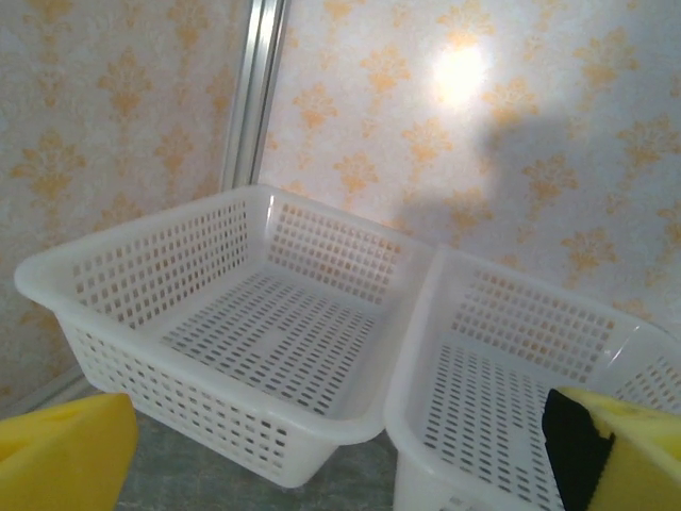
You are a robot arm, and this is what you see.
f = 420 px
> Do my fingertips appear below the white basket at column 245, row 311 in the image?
Yes.
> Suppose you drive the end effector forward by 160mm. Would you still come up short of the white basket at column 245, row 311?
yes
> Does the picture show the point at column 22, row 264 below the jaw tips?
No.
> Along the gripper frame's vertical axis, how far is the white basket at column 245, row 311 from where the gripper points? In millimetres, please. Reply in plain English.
It's 184mm down.
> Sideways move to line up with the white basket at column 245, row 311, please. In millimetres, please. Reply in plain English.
Should be 106mm left.
